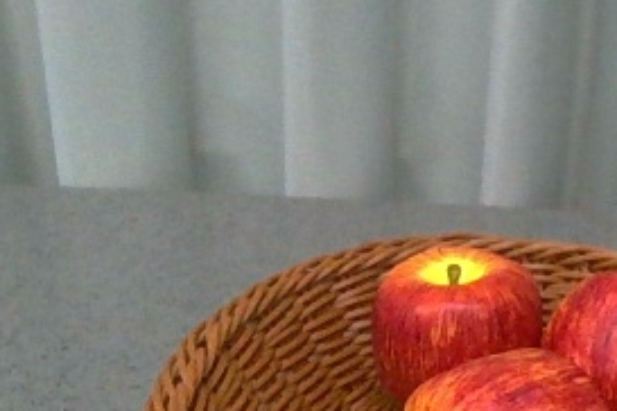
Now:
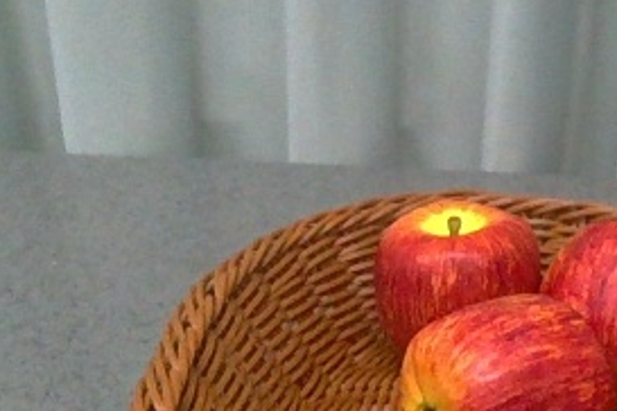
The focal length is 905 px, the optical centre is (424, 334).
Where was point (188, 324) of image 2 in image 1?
[179, 379]
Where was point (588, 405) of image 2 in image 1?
out of view
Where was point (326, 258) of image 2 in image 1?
[322, 305]
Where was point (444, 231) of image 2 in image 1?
[443, 280]
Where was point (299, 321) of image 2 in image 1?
[294, 371]
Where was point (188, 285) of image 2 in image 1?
[180, 331]
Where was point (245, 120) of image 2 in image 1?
[241, 152]
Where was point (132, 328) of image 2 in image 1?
[123, 372]
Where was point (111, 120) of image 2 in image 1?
[106, 152]
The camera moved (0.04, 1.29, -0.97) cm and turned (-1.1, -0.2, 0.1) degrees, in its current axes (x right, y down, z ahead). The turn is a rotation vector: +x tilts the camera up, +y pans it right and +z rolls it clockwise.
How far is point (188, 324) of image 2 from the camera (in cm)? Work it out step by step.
In image 1: (179, 379)
Lens distortion: small
Without the rotation = (179, 379) rotated by (1.1, 0.2, -0.1) degrees = (183, 362)
Shift in y = 362 - 324 = 38 px
Pixels from centre = 362 - 334 = 28 px
Depth = (focal length * move down - pixels from centre * move ahead) / shift = (905 * 1.29 - 28 * (-0.97)) / 38 = (1167.45 - (-27.16)) / 38 = 1194.61 / 38 = 31.4 cm
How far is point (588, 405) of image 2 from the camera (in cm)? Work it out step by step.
In image 1: out of view, so can't triangulate
Depth: about 28.3 cm
